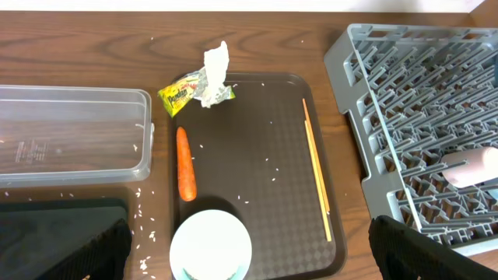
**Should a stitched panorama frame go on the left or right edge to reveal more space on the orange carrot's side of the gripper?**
left

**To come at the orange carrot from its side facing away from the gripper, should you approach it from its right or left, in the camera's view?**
left

